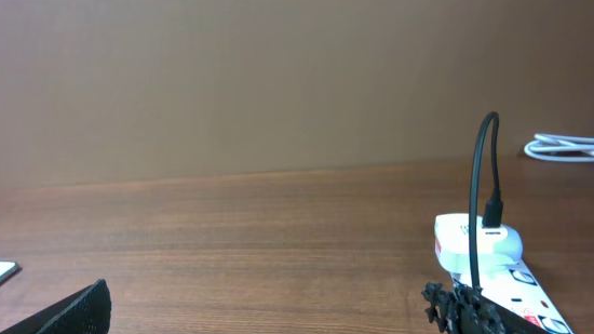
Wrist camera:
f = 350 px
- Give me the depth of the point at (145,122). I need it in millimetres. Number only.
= 637
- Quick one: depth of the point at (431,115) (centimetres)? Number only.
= 58.5
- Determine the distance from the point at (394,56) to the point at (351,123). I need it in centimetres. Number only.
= 12.4
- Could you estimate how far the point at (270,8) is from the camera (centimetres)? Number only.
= 53.8
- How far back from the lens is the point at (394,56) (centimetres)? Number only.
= 55.3
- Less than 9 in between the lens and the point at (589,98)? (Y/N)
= N
